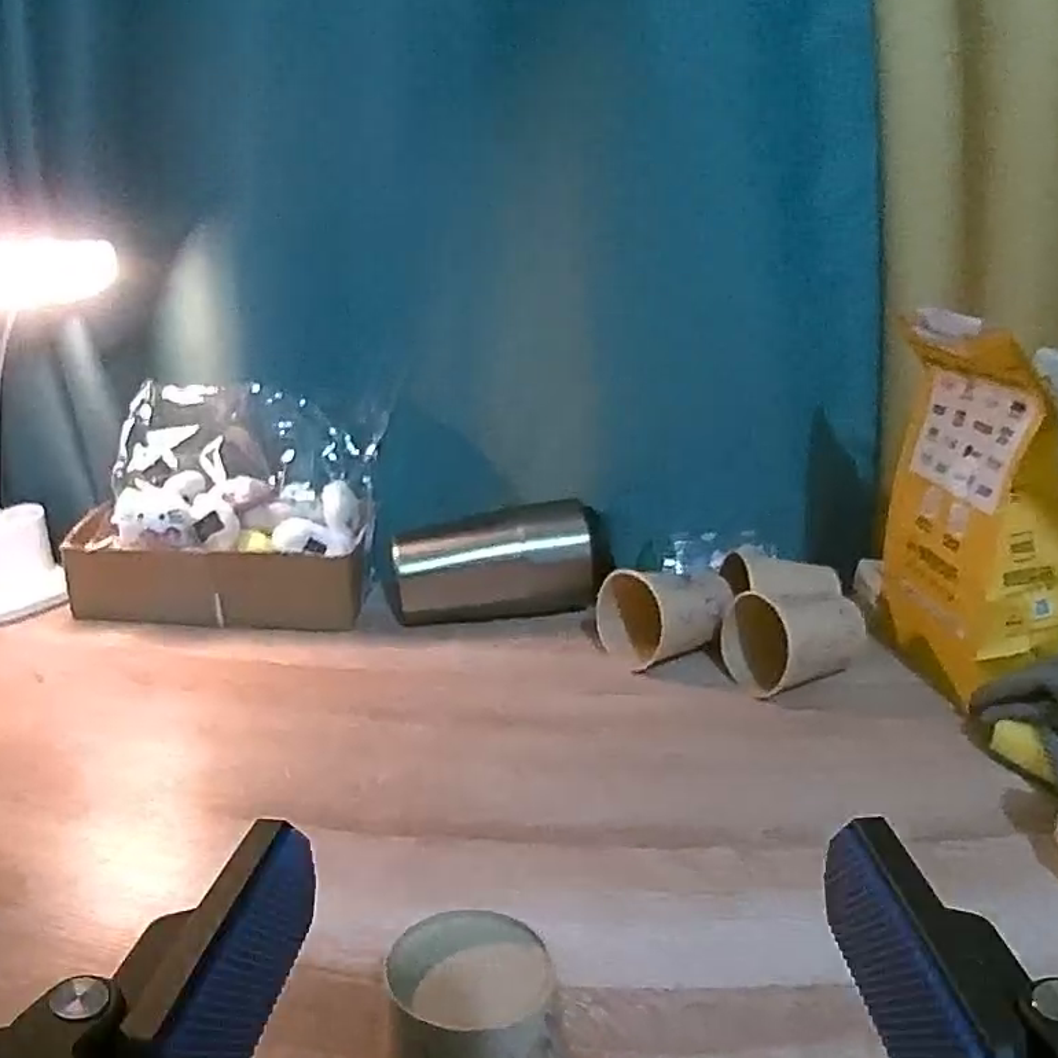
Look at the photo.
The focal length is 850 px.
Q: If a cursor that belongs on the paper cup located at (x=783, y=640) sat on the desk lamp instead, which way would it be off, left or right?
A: left
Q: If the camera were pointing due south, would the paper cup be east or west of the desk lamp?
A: west
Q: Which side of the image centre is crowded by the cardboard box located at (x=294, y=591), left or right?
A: left
